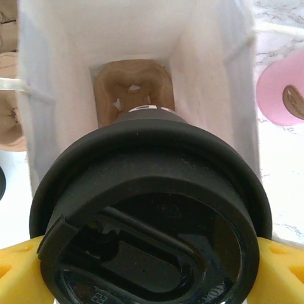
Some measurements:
### Tell me if the surface at x=190, y=193 is nearer to the camera than 20 cm.
Yes

### How far does the pink holder at x=301, y=95 lie from the point of view of this shot? (in centimetres)
29.7

### how far away is the surface at x=59, y=198 from the camera in this shot
(in centimetres)
7.9

### How far does the surface at x=286, y=289 lie from the point of view of this shot? (in centimetres)
6.2

### How far is the surface at x=182, y=208 from where the picture was taken? (in centimetres)
7.2

### From the camera's viewpoint, is the surface at x=19, y=258 closer in than the surface at x=7, y=213?
Yes

